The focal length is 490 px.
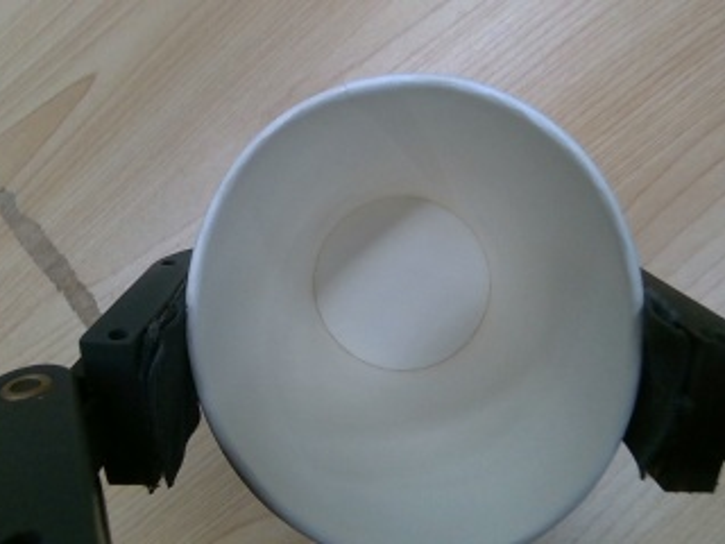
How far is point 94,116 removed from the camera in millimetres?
163

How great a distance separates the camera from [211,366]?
0.267 ft

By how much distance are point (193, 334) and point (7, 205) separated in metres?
0.131

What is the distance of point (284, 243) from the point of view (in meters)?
0.109

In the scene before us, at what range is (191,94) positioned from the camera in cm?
16.3

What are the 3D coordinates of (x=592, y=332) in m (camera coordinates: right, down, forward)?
(0.041, 0.011, 0.090)

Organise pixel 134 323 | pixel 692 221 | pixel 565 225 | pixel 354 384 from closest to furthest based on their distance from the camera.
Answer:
pixel 134 323, pixel 565 225, pixel 354 384, pixel 692 221

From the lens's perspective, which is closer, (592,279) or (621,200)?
(592,279)

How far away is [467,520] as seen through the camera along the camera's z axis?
81 mm

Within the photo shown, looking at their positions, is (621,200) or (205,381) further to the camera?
(621,200)

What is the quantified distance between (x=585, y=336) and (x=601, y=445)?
19 millimetres

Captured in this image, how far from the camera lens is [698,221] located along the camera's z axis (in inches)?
6.32

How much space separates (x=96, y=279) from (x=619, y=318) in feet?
0.507

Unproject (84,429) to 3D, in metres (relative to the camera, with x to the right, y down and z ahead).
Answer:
(-0.035, 0.020, 0.060)

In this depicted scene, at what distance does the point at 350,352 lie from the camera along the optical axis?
14.2 centimetres

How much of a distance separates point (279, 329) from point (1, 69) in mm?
147

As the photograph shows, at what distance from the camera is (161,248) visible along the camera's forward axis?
162 mm

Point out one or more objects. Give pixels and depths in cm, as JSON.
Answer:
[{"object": "single cup", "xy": [413, 307], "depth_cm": 14.0}]
